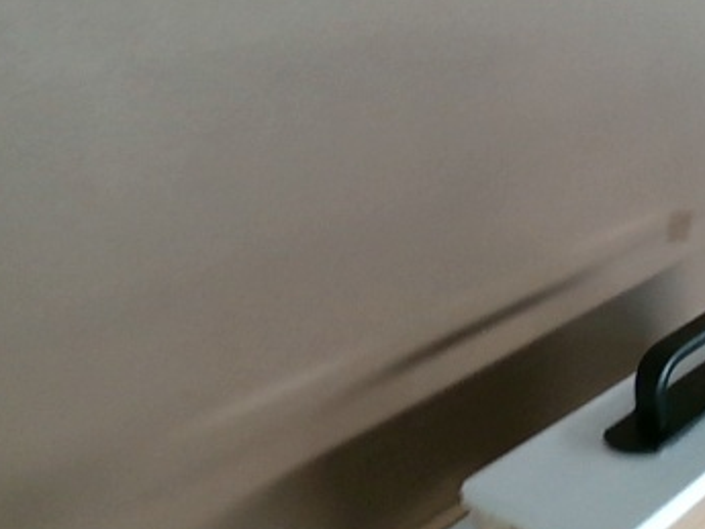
1. The spot at pixel column 426, row 311 — depth? Use centimeters.
44.5
2. What is the depth value of the spot at pixel column 197, row 84? Use centimeters.
35.9
3. Q: distance between the spot at pixel column 197, row 84 and the spot at pixel column 195, row 17? Use centimeters.
2.7
4. Would the spot at pixel column 395, row 284 be more than 92 cm from the camera in this shot?
no
5. Guess how far the spot at pixel column 591, row 105 is from the lens. Use centimeters.
50.0
6. Estimate the true distance between the spot at pixel column 395, row 284 and the spot at pixel column 426, row 311. Use centimeters.
2.8
